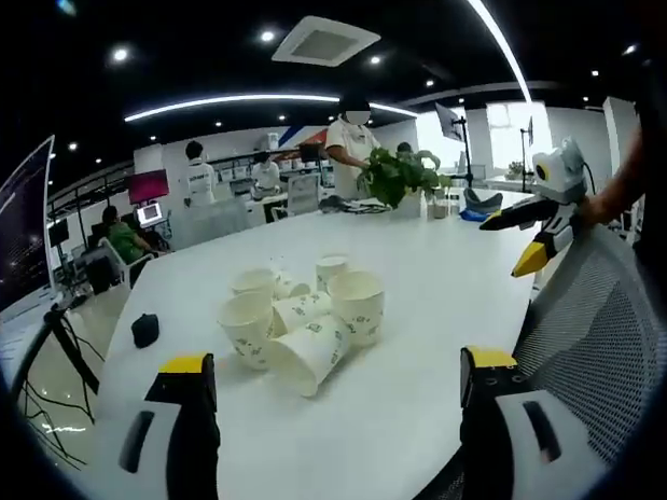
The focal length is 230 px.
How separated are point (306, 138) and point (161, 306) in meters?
5.921

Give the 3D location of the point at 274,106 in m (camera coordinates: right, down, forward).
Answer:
(-1.343, -3.229, 4.280)

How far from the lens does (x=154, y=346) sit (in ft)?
0.960

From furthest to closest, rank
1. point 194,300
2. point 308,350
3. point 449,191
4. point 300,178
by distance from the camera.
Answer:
point 300,178, point 449,191, point 194,300, point 308,350

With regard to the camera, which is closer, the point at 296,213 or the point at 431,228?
the point at 431,228

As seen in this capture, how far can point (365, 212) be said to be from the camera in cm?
113.9

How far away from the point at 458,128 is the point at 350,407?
2.620 m

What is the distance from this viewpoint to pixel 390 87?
3.982 meters

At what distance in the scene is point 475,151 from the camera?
4170mm

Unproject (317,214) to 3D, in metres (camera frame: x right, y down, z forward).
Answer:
(-0.093, -0.200, 1.297)

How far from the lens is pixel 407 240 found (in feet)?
2.160

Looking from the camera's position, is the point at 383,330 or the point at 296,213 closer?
the point at 383,330

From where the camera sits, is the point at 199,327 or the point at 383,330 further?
the point at 199,327

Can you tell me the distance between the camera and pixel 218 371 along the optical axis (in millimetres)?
253

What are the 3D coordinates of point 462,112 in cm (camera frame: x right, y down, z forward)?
(315.2, -334.5, 416.5)

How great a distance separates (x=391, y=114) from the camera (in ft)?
17.562

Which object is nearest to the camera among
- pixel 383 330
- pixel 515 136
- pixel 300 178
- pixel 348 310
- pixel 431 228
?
pixel 348 310

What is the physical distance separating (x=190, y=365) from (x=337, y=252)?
0.574m

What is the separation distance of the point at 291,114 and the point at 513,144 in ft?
17.275

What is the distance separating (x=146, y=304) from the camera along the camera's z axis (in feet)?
1.486

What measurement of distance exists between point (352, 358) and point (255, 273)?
0.203 meters

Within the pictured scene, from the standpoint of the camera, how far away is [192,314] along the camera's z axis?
1.316ft

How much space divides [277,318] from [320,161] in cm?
444.2
